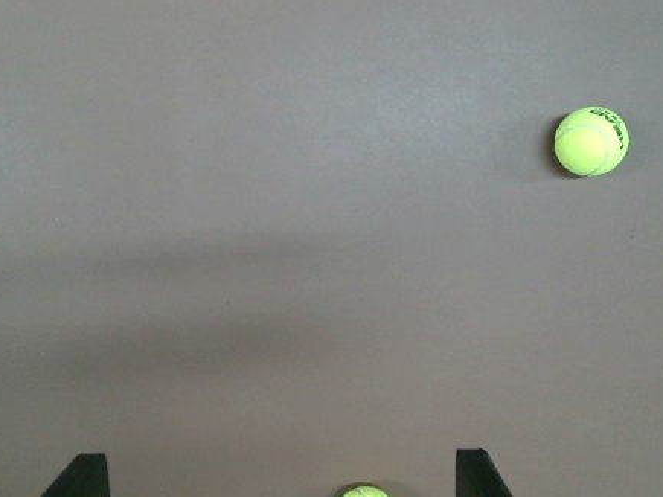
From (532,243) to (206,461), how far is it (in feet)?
1.41

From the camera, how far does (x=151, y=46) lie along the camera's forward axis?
59.3 centimetres

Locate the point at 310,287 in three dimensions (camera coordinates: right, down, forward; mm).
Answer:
(-23, 41, 631)

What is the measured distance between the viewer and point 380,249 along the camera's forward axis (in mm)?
626

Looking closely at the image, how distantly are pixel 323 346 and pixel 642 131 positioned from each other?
15.82 inches

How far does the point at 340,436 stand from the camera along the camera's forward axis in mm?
655

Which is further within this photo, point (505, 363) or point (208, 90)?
point (505, 363)

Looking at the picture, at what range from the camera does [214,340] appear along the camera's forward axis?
0.64m

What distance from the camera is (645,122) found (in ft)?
2.00

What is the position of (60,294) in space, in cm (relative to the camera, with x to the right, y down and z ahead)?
(-29.3, 5.0, 62.9)

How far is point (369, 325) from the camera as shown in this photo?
63.7 cm

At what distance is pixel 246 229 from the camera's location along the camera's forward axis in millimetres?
621

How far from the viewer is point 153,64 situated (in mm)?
596

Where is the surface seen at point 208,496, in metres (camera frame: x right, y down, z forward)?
(-0.140, 0.280, 0.664)

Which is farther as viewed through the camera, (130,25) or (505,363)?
(505,363)

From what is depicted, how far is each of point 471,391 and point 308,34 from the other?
41.6 centimetres

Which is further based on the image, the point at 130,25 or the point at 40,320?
the point at 40,320

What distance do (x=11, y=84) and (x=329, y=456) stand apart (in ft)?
1.71

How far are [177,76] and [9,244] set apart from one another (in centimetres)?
25.4

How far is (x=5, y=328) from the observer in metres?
0.63

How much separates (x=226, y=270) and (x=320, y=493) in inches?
10.79
